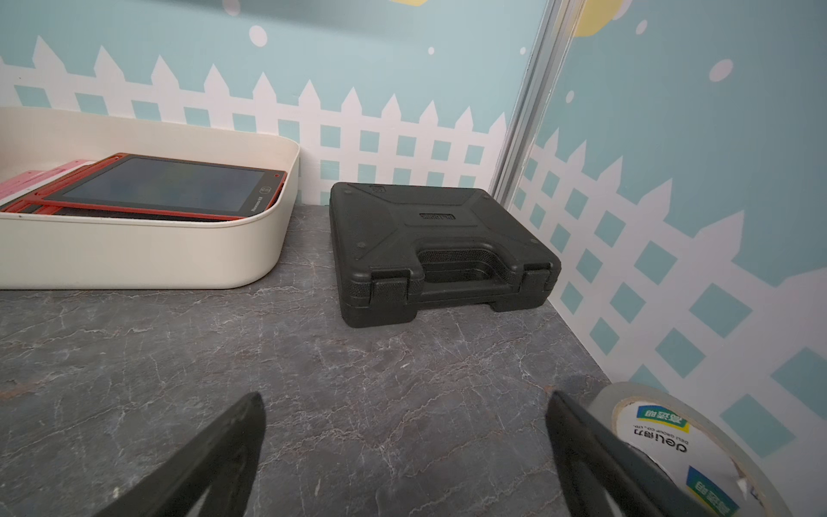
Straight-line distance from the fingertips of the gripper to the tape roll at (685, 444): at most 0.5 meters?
Yep
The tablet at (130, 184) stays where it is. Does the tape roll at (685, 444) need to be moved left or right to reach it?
Left
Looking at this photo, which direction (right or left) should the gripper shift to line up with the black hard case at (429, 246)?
Right
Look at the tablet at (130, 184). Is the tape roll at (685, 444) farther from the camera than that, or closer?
Closer
